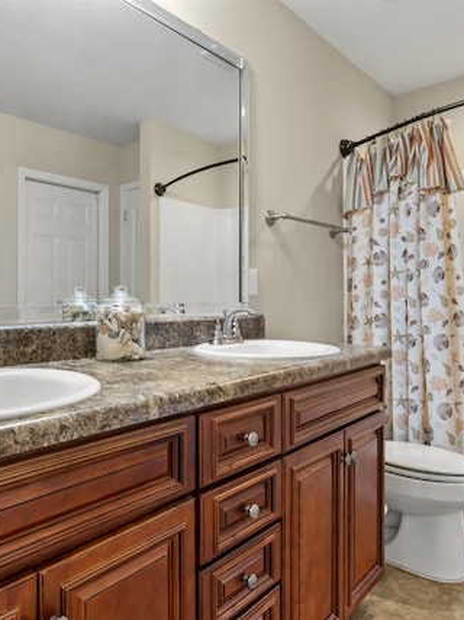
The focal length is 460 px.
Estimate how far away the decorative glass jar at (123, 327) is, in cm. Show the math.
Opposite edges: (121, 285), (121, 360)
Actual size ≈ 20.2 cm
Size in the image = 360 − 285 = 75 px
Depth = focal length × actual size ÷ size in the image = 460 × 20.2 ÷ 75 = 123.9 cm
